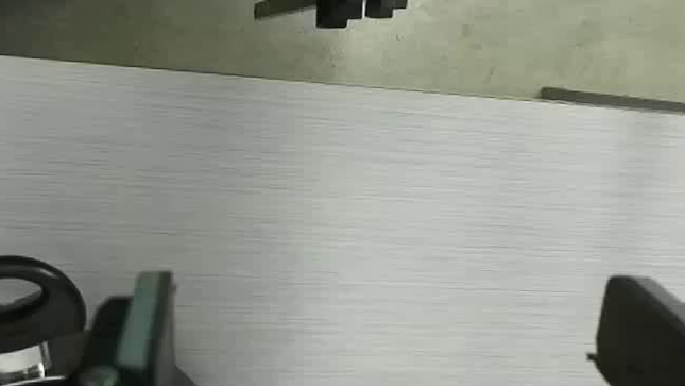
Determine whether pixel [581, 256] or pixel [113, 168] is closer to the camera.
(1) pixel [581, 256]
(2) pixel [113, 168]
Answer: (2)
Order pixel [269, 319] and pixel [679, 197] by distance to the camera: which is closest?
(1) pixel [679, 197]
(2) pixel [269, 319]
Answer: (2)
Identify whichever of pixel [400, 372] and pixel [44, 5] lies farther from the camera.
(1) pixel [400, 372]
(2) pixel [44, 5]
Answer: (2)
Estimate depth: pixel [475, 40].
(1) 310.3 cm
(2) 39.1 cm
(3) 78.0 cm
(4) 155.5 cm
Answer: (4)
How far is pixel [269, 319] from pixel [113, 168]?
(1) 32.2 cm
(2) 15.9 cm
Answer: (2)
